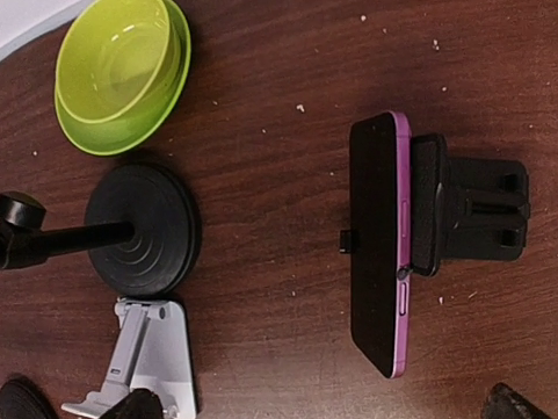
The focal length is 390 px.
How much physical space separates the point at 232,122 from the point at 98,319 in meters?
0.218

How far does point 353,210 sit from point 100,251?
21.0 centimetres

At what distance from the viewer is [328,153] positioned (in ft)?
0.916

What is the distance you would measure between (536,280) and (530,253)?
21mm

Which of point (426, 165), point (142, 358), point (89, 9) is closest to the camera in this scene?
point (426, 165)

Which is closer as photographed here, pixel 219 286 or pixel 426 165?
pixel 426 165

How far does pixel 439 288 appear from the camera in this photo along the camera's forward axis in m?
0.258

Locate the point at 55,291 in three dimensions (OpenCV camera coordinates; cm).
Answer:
(-22.6, 8.2, 34.7)

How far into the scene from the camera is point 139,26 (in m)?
0.295

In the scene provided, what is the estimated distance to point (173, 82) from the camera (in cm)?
29.2

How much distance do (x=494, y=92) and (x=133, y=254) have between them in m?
0.301

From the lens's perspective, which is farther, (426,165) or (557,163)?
(557,163)

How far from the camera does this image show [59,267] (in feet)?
1.132

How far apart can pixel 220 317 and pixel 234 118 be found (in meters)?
0.154

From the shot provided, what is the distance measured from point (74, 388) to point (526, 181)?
443mm

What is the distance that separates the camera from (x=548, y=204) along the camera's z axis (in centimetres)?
23.7

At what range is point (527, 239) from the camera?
9.51 inches

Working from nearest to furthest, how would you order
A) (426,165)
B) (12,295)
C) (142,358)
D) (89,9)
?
(426,165), (89,9), (142,358), (12,295)

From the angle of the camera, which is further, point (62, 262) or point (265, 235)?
point (62, 262)

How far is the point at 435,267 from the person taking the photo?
0.168m

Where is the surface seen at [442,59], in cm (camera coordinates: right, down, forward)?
(11.9, -11.1, 25.8)

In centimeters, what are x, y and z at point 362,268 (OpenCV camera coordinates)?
(5.0, 3.6, 23.4)

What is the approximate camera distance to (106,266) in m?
0.307
